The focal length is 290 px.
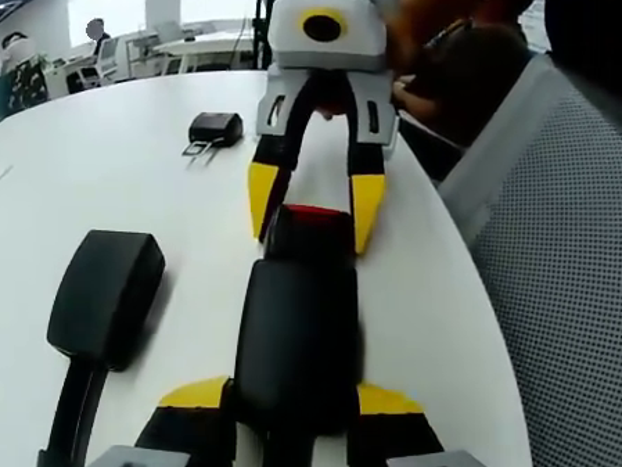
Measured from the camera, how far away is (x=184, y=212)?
0.203 meters

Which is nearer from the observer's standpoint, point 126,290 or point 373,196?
point 126,290

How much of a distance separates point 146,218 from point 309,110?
0.487 ft

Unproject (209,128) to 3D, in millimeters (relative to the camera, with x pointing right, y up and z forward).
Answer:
(-100, 107, 269)

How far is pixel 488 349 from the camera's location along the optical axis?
14.2cm

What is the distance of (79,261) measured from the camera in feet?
0.396

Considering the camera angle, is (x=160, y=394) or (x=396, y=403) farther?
(x=160, y=394)

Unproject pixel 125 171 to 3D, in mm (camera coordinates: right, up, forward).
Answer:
(-181, 64, 242)

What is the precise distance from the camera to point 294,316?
0.383 ft

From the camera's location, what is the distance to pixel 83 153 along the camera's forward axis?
0.272 metres

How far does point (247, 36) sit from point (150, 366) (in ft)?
6.760

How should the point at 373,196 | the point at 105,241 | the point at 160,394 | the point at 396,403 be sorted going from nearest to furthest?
the point at 396,403
the point at 160,394
the point at 105,241
the point at 373,196

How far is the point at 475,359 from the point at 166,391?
0.537 feet

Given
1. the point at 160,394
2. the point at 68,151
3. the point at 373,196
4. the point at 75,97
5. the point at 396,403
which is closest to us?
the point at 396,403

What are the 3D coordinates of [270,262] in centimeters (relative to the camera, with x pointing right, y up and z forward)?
(-1.9, -1.4, 13.6)

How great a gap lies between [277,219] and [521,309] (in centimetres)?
19.8

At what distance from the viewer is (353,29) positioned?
0.145 metres

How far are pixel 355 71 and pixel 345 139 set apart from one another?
140mm

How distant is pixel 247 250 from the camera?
0.596 ft

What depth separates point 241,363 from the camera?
105 millimetres

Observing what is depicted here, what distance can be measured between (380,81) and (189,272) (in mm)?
180

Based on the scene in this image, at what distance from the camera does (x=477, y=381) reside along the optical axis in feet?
0.416
